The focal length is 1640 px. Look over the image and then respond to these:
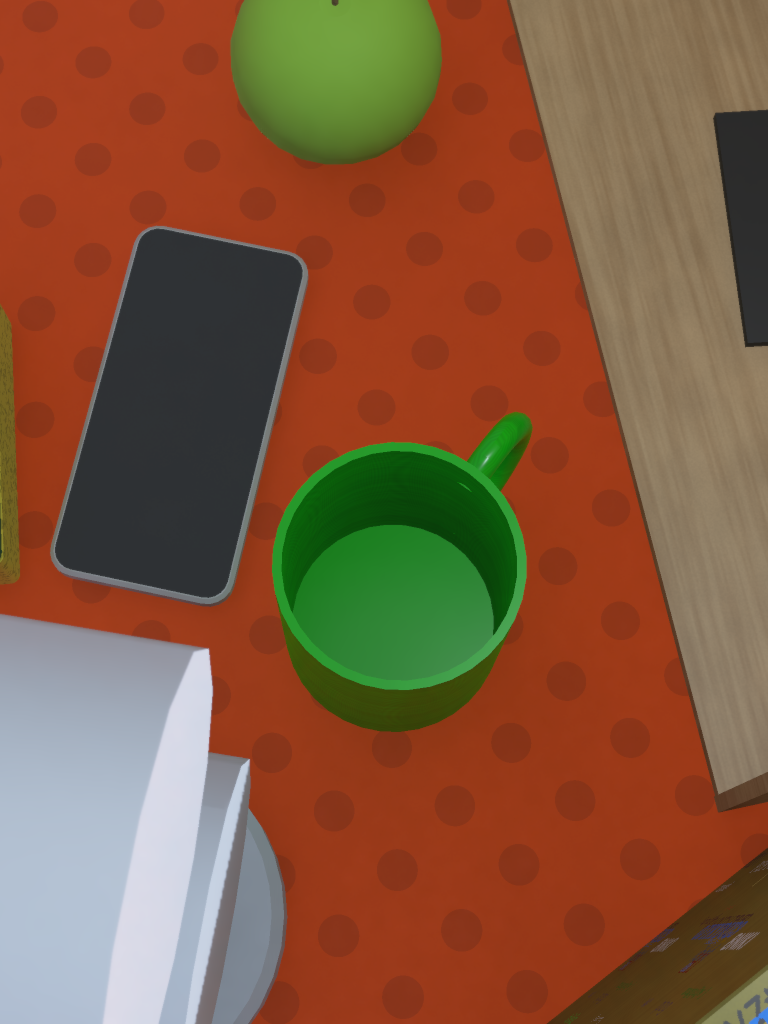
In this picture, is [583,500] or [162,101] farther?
[162,101]

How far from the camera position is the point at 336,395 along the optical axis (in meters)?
0.637

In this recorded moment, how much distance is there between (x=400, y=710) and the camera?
552 mm

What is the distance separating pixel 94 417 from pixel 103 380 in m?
0.015

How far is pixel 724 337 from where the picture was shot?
640mm

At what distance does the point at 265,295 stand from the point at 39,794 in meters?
0.408

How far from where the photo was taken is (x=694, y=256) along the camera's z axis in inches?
25.54

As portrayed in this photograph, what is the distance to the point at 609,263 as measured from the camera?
2.124 feet

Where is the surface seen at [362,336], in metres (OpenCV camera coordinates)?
(-0.008, -0.069, 0.644)

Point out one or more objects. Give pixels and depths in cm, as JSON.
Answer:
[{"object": "mug", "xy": [402, 577], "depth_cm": 61.5}]

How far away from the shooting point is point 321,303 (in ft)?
2.124

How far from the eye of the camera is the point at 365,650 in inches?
23.90

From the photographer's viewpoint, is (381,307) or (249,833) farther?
(381,307)

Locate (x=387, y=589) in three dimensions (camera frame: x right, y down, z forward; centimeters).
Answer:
(0.1, 2.9, 61.3)

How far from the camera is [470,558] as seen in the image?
0.613 m

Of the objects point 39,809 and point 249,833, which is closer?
point 39,809

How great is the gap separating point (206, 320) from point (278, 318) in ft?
0.091

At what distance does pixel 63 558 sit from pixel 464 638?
0.152m
